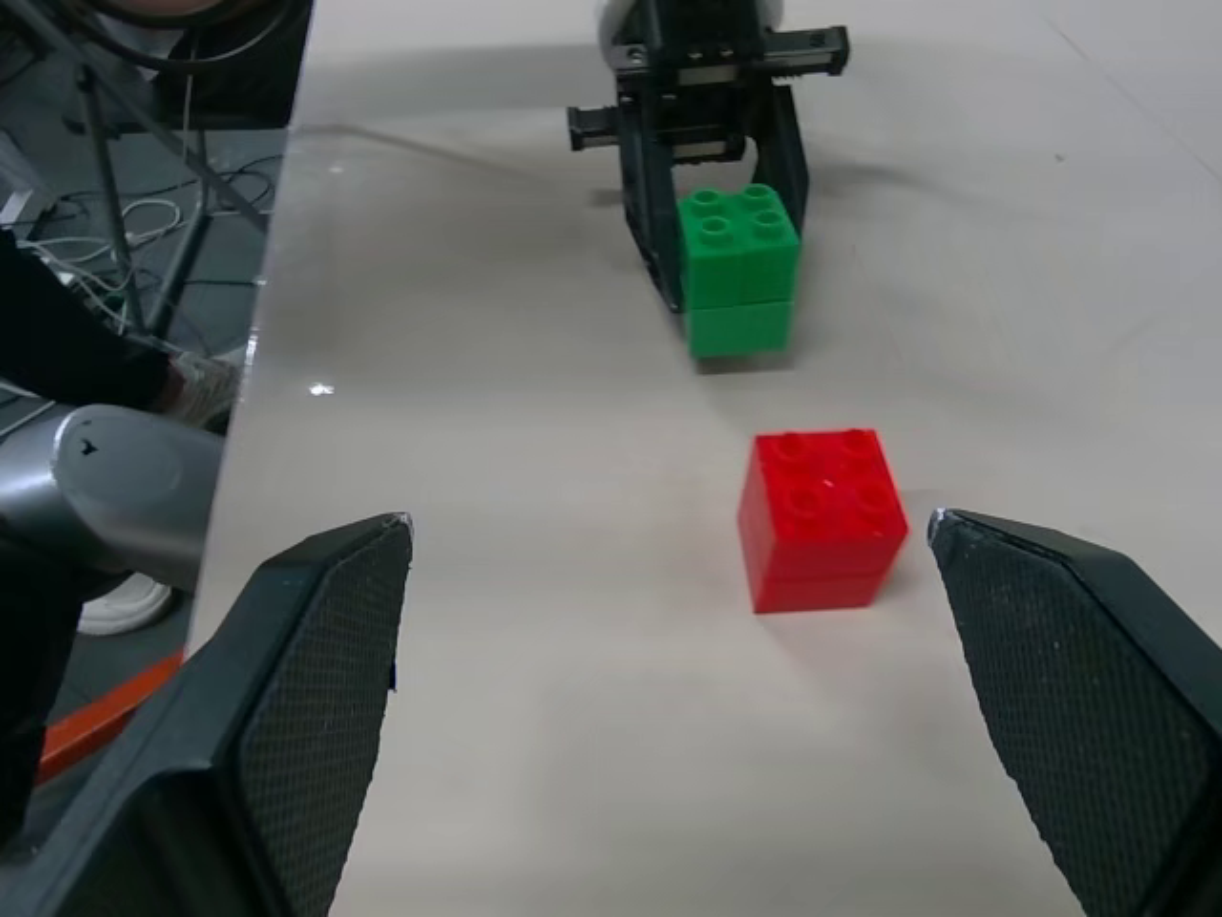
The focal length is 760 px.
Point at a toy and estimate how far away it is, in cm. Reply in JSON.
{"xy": [821, 514], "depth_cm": 17.1}
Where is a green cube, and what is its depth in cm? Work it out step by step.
Location: (749, 329)
Edges: (687, 335), (789, 325)
Apparent size = sqrt((789 - 687)^2 + (335 - 325)^2) = 102 px
Actual size: about 3.1 cm
Distance = focal length * actual size / apparent size = 760 * 3.1 / 102 = 23.1 cm
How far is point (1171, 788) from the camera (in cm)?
6.1
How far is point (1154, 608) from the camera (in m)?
0.069
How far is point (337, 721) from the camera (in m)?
0.073
